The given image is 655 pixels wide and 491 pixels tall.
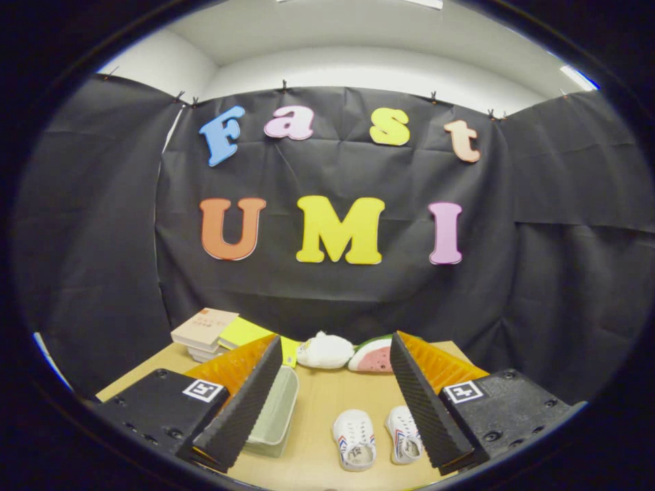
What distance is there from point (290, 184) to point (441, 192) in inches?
21.80

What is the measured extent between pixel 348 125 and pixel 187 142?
0.74 meters

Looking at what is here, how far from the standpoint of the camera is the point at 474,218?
0.71m

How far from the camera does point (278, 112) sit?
2.340 ft

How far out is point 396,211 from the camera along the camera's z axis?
2.400ft

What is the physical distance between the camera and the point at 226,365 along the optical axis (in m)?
0.09

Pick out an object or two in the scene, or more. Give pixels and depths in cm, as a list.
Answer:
- table [320,409]: 38.4 cm

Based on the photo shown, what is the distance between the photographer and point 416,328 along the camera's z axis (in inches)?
30.77

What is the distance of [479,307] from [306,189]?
89.6 cm

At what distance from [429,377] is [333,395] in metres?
0.53

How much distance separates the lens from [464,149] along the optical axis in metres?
0.65

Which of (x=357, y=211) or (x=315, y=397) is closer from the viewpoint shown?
(x=315, y=397)

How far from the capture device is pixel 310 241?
0.77 m

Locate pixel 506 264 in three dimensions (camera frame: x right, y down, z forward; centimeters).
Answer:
(75.3, 9.0, 69.4)

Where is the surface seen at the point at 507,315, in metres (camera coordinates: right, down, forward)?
(0.803, 0.358, 0.685)

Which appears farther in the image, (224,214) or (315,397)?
(224,214)

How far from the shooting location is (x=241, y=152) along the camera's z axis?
2.476 feet
